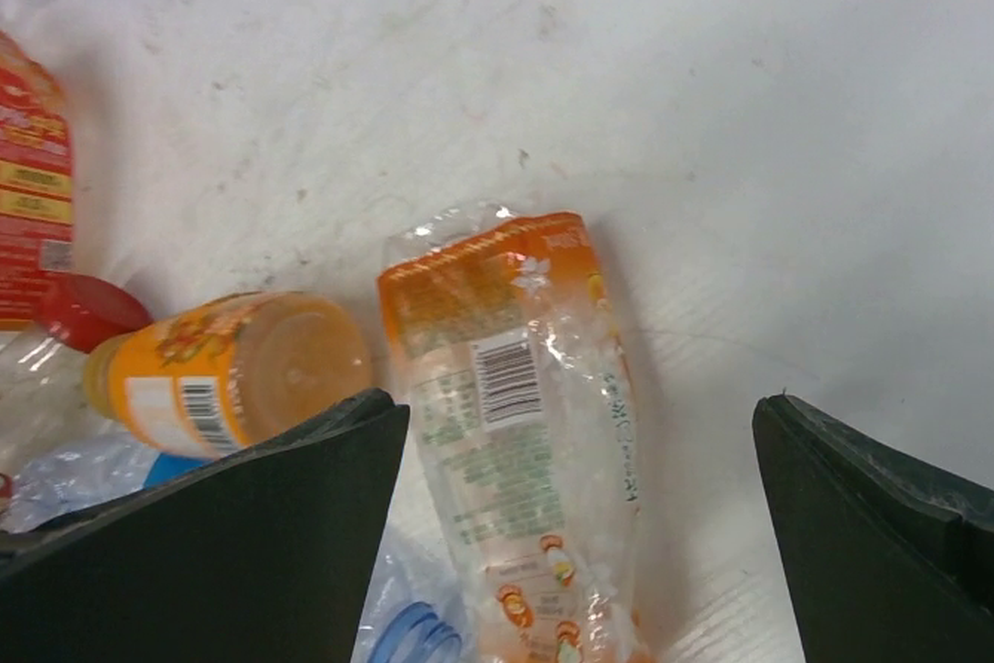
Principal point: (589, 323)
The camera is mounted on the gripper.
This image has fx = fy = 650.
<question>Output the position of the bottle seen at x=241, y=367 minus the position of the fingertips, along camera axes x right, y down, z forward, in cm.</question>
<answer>(-11.2, -0.4, 6.2)</answer>
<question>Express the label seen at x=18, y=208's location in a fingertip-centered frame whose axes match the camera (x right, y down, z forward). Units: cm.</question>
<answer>(-24.6, -6.8, 12.8)</answer>
